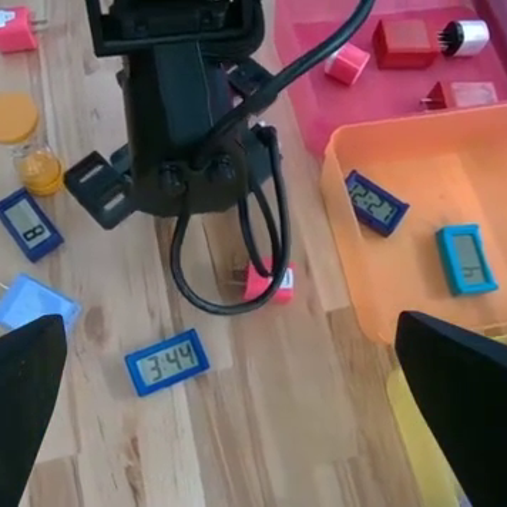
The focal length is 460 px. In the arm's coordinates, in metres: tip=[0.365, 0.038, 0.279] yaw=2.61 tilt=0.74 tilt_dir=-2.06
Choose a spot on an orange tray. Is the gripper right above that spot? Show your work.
Orange tray: pixel (470, 164)
Spot straight below the gripper: (220, 402)
Error right in the picture ≈ 0.250 m
Error up in the picture ≈ 0.225 m
Picture right, in the arm's axes = (cos(yaw), sin(yaw)) = (cos(2.61), sin(2.61)) = (-0.862, 0.507)
Picture up, in the arm's axes = (-sin(yaw), cos(yaw)) = (-0.507, -0.862)
Move = error right × picture right + error up × picture up = 0.250 × (-0.862, 0.507) + 0.225 × (-0.507, -0.862) = (-0.330, -0.067) m
Goal = tip + move = (0.365, 0.038) + (-0.330, -0.067) = (0.035, -0.029) m
Distance to move = √((-0.330)² + (-0.067)²) = 0.337 m
Lined up (within 0.02 m)? 0.337 ≥ 0.02, so no
